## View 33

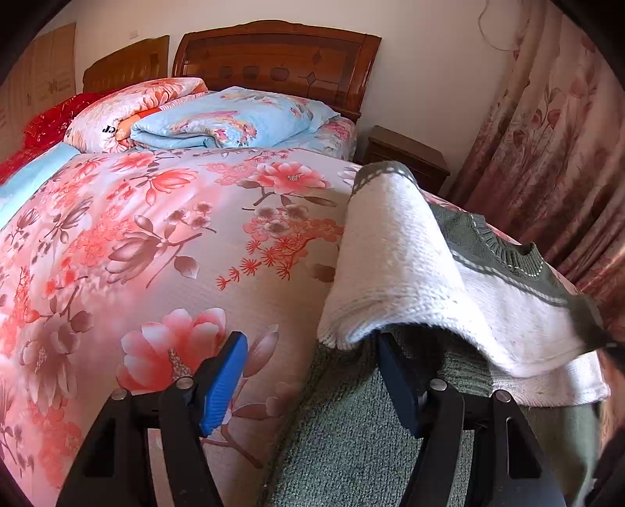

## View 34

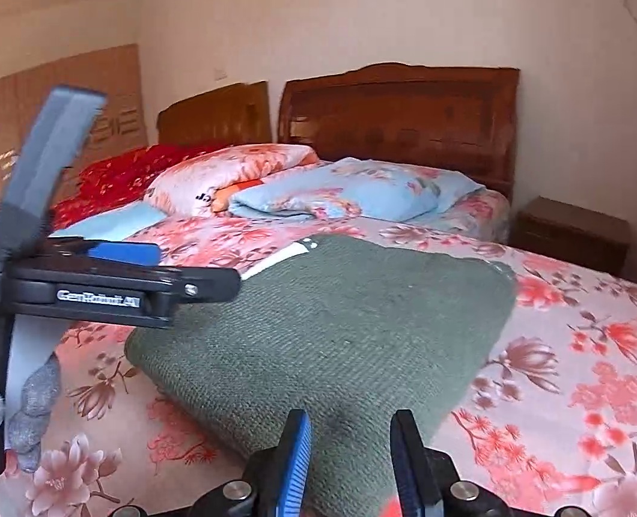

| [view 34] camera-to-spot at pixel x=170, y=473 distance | 20.0 cm |
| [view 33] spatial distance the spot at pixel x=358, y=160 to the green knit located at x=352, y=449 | 139.0 cm |
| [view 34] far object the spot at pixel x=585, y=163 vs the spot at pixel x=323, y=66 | the spot at pixel x=323, y=66 |
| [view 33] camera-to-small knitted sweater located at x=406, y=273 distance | 10.3 cm |
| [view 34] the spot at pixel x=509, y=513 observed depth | 5.7 cm |
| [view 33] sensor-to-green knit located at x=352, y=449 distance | 8.7 cm |
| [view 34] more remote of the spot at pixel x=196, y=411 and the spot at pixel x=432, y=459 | the spot at pixel x=196, y=411 |
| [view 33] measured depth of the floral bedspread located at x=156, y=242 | 16.6 cm |
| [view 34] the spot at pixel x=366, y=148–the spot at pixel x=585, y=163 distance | 111.5 cm |
